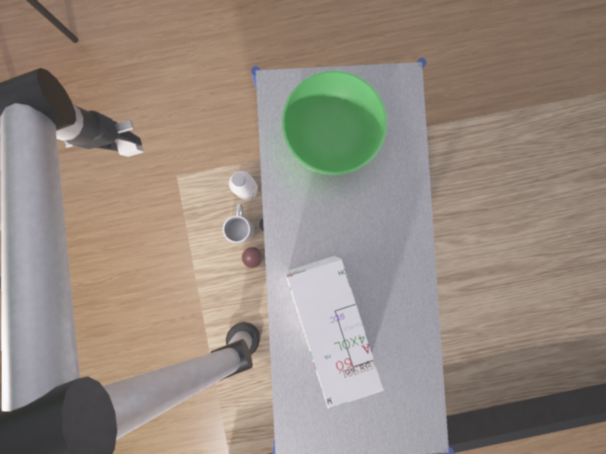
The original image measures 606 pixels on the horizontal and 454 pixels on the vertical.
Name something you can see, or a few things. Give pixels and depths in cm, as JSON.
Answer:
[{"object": "mug", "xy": [238, 227], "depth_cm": 107.0}, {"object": "bottle", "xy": [243, 185], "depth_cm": 93.1}, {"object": "bowl", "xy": [334, 122], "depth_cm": 52.4}, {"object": "ball", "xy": [251, 257], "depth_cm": 101.6}]

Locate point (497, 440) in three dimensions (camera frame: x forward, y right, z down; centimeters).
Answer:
(92.6, 45.1, 49.5)

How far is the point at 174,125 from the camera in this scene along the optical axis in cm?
172.0

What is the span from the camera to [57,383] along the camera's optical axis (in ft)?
0.978

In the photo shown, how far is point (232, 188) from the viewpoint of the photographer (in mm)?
953

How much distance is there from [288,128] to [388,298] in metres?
0.252

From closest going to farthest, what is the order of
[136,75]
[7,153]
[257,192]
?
[7,153]
[257,192]
[136,75]

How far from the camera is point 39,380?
292mm

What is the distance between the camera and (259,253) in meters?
1.029

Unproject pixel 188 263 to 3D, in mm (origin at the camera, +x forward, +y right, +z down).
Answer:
(1697, -485, 156)

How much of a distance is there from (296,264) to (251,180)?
1.574 feet

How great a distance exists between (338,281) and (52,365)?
26.3cm

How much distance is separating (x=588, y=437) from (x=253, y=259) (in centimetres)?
169.5

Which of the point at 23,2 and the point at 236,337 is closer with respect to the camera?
the point at 236,337

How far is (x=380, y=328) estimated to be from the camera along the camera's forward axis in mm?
518

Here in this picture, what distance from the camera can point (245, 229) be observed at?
107.0 centimetres

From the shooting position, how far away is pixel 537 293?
1.076 m

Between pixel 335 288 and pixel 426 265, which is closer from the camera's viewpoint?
pixel 335 288
